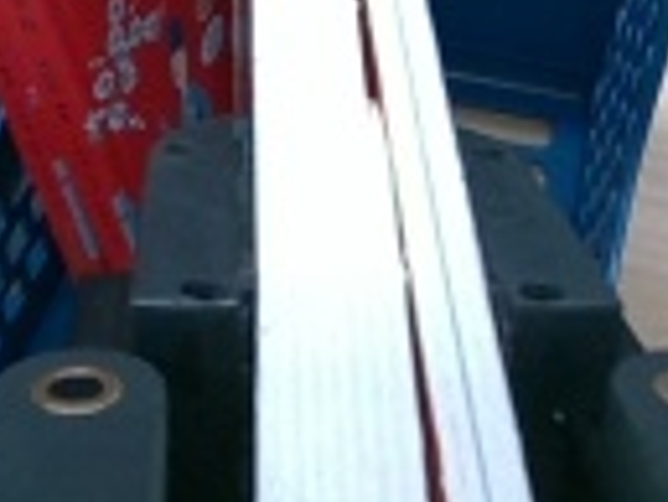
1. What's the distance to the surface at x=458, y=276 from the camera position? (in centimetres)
About 8.1 centimetres
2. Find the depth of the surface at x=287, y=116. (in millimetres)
About 90 millimetres
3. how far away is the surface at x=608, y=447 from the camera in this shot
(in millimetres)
About 76 millimetres
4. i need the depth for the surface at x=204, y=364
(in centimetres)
About 7.9 centimetres
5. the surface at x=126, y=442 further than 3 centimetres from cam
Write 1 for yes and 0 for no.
1
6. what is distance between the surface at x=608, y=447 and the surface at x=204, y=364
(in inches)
About 1.1 inches
